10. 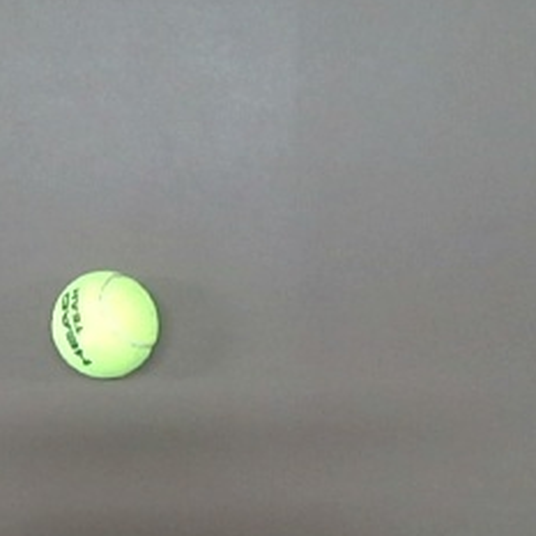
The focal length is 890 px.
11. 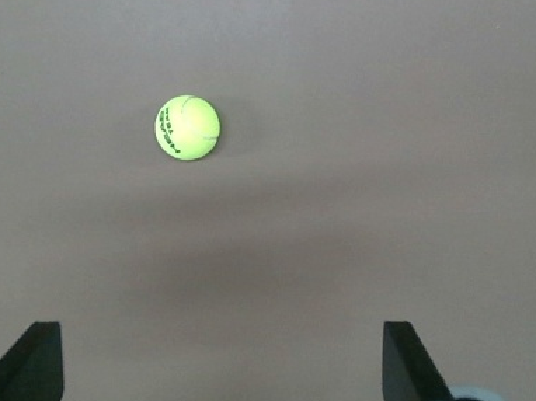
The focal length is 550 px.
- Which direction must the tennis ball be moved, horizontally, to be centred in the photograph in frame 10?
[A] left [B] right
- [B]
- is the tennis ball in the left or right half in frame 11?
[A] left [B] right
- [A]
